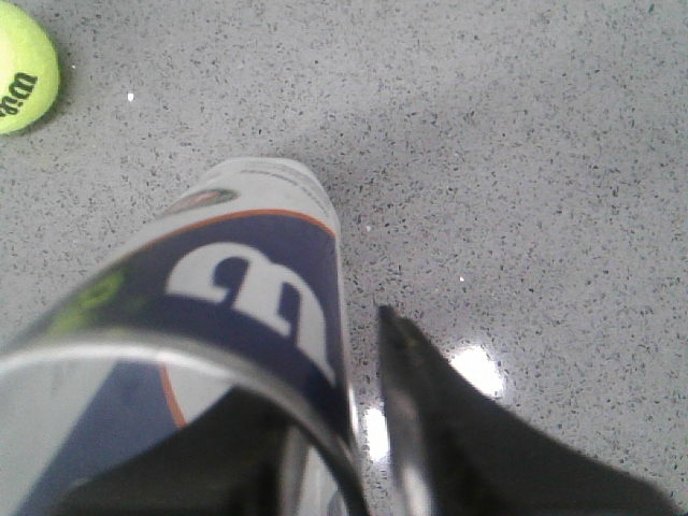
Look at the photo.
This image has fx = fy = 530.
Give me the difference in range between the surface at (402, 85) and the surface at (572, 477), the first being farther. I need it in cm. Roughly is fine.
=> 24cm.
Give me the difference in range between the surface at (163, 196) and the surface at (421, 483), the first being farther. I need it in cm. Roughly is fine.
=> 21cm.
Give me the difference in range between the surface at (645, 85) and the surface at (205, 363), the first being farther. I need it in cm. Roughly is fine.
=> 21cm.
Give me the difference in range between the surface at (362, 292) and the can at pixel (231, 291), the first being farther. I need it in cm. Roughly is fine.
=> 18cm.
